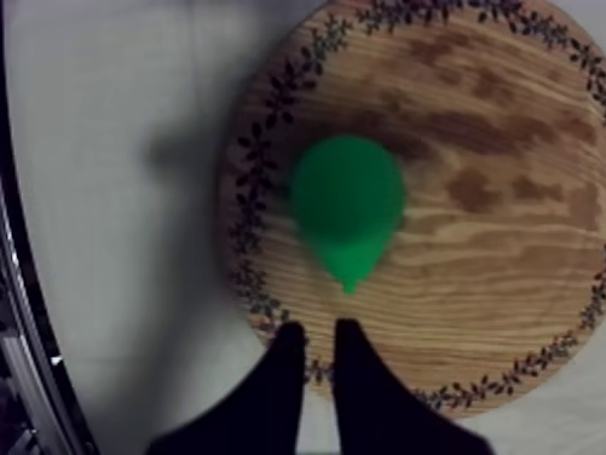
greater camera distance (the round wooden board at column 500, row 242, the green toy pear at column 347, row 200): the round wooden board
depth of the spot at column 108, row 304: 29.3 centimeters
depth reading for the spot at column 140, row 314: 29.5 centimeters
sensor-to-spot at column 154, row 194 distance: 27.7 centimeters
